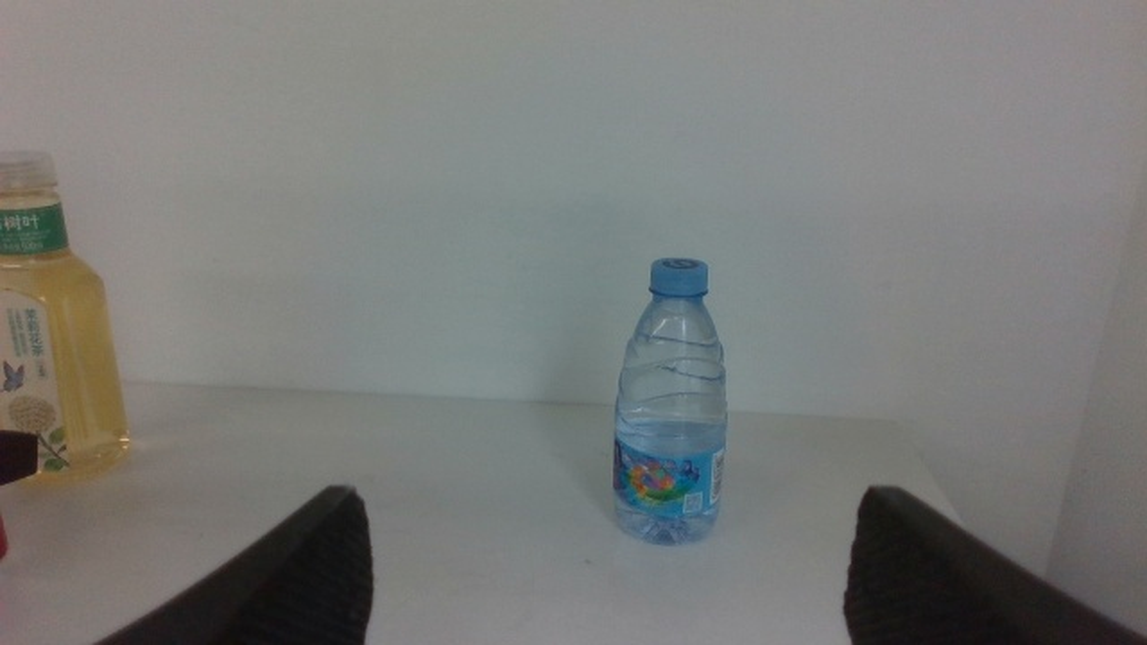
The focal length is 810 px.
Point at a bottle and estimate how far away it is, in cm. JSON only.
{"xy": [671, 418], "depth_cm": 45.9}
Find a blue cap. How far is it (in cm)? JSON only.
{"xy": [678, 275], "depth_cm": 43.9}
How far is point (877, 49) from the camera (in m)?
0.571
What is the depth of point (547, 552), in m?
0.478
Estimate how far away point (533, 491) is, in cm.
54.2
